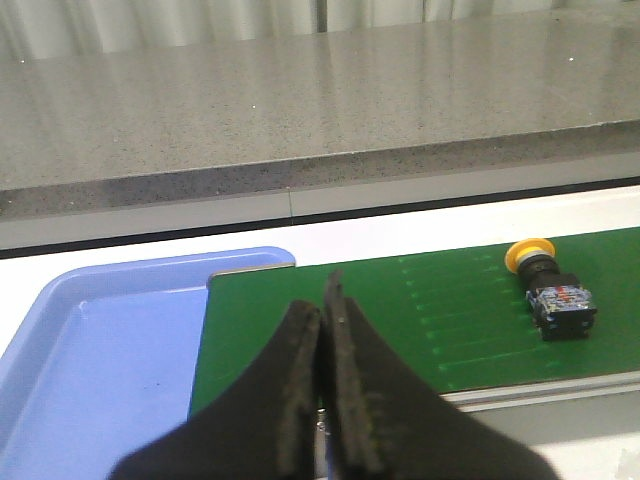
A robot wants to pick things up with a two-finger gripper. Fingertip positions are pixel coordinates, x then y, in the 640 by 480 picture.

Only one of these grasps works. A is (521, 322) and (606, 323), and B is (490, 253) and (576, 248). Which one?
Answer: A

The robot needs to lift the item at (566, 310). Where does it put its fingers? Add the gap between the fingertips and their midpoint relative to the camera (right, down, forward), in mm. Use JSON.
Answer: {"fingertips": [[497, 291], [591, 285]], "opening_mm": 71, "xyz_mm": [172, 53, 383]}

